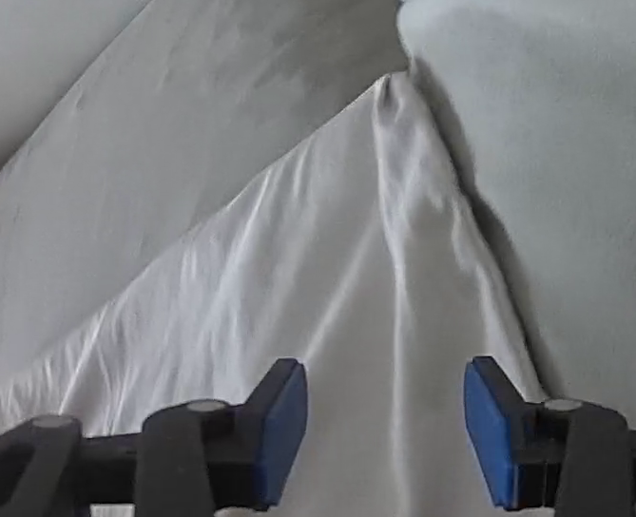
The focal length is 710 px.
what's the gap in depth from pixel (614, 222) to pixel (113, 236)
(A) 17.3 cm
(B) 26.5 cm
B

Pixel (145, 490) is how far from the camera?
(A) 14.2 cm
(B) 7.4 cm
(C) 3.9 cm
B

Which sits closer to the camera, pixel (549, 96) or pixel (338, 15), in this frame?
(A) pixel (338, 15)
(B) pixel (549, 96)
B

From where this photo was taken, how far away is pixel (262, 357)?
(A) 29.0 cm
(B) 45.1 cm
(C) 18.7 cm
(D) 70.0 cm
A

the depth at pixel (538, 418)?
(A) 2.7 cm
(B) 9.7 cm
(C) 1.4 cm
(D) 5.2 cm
B

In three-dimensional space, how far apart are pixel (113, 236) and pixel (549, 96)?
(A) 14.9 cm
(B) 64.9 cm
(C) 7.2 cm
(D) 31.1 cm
D

